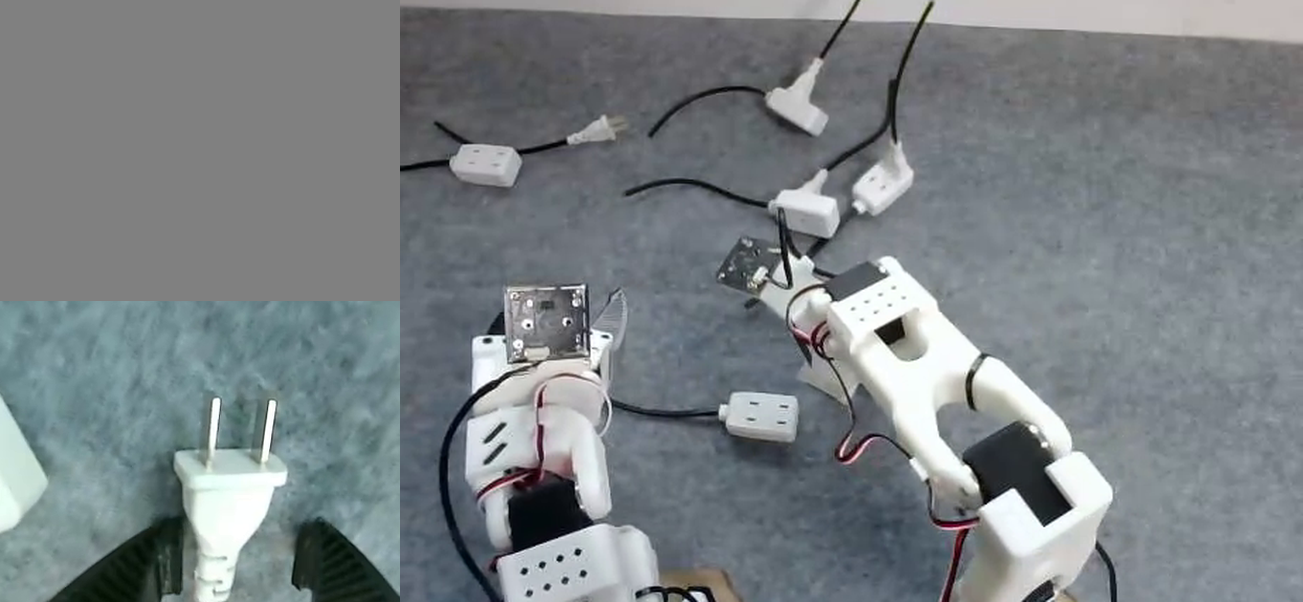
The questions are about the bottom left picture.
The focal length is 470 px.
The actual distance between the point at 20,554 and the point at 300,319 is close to 4.0 inches.
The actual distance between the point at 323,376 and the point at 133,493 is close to 2.4 inches.
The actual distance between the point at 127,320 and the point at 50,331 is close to 0.7 inches.
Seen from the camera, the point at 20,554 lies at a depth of 5.5 inches.
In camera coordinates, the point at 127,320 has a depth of 4.7 inches.
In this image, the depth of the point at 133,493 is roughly 5.3 inches.
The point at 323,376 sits 4.9 inches from the camera.
